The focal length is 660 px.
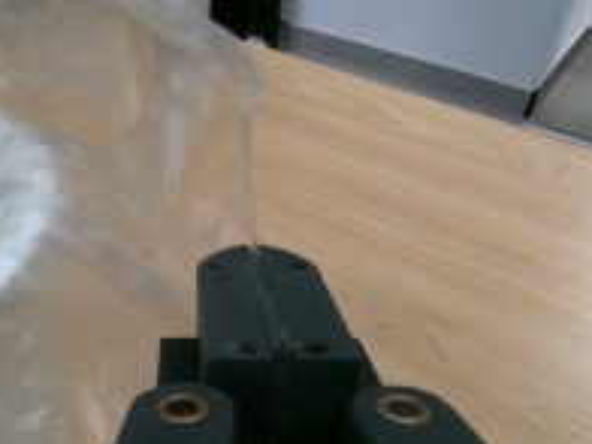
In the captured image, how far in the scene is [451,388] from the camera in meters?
0.274

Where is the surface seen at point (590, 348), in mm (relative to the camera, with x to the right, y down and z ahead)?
(125, 55, 301)

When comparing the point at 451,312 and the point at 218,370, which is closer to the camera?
the point at 218,370

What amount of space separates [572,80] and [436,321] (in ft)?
5.924

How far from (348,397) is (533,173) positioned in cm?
35.5

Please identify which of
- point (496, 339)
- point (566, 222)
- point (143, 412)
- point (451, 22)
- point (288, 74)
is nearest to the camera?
point (143, 412)

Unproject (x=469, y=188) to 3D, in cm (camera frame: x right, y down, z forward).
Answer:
(9.6, -1.8, 39.2)

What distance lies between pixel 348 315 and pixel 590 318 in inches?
4.28

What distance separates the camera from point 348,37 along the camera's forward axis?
6.191 feet

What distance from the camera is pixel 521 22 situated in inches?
67.17

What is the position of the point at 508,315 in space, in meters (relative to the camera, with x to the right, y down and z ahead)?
(0.094, 0.043, 0.311)

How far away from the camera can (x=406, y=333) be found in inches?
11.67

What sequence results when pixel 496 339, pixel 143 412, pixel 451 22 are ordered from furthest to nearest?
1. pixel 451 22
2. pixel 496 339
3. pixel 143 412

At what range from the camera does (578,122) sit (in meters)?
1.750

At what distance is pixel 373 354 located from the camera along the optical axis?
284 millimetres

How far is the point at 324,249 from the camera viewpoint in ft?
1.103

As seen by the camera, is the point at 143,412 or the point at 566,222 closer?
the point at 143,412

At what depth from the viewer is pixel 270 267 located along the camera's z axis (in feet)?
0.372

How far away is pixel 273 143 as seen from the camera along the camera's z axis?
0.413 metres

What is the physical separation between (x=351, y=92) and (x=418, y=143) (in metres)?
0.076

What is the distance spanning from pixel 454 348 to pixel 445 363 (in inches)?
0.42

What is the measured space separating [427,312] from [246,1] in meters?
1.387

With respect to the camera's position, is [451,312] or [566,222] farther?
[566,222]
